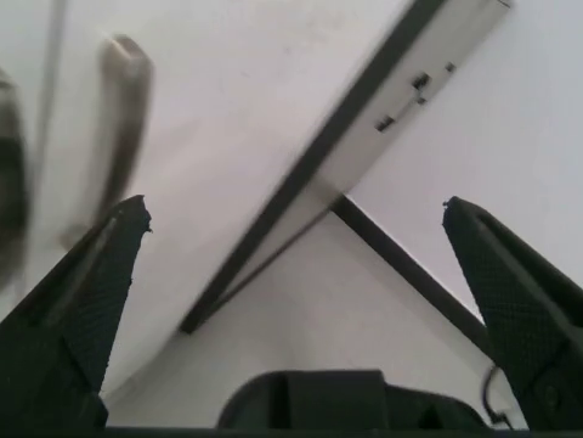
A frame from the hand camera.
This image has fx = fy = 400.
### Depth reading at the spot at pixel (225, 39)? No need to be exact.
7 in

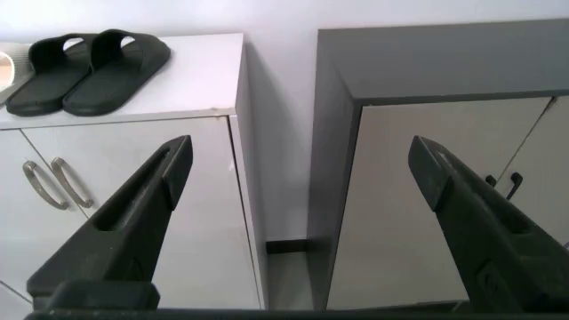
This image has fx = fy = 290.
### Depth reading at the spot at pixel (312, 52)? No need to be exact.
26 in

